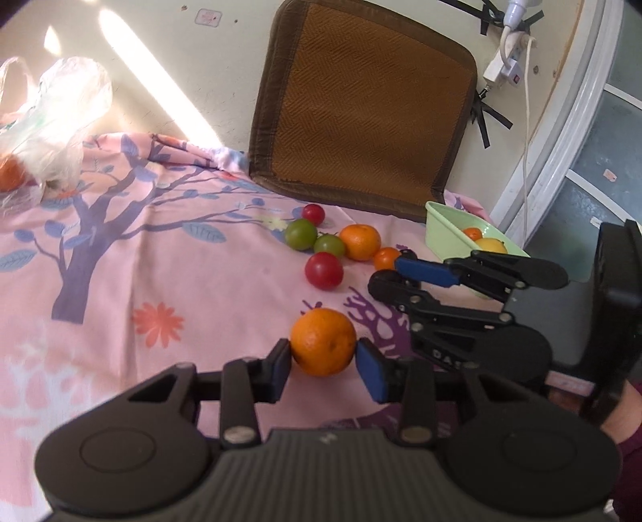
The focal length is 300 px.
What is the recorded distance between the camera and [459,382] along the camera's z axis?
0.291 ft

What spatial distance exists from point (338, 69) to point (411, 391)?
1.451 feet

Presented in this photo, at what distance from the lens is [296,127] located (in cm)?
40.9

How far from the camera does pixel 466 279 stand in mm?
212

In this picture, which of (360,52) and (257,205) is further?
(360,52)

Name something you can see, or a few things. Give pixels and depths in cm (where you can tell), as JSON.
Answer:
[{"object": "pink tree-print cloth", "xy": [120, 261], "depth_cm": 17.6}, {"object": "orange mandarin", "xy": [323, 341], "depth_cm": 13.8}, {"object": "clear plastic bag", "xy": [52, 109]}, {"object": "brown woven mat", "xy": [361, 105], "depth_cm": 41.2}]

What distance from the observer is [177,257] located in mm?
206

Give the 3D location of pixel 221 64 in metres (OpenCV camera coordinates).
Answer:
(-0.147, -0.291, 0.317)

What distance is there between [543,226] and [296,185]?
0.619 metres

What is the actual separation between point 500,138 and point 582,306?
0.596 m

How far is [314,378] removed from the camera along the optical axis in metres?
0.168

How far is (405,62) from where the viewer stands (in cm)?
37.7

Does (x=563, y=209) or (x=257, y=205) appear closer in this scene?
(x=257, y=205)

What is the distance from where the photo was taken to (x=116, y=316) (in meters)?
0.145

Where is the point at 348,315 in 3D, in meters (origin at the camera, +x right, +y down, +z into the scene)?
(0.016, 0.030, 0.224)

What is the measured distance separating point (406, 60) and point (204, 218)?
39.4 cm

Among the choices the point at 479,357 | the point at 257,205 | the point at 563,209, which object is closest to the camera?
the point at 479,357

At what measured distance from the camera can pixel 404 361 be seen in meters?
0.107
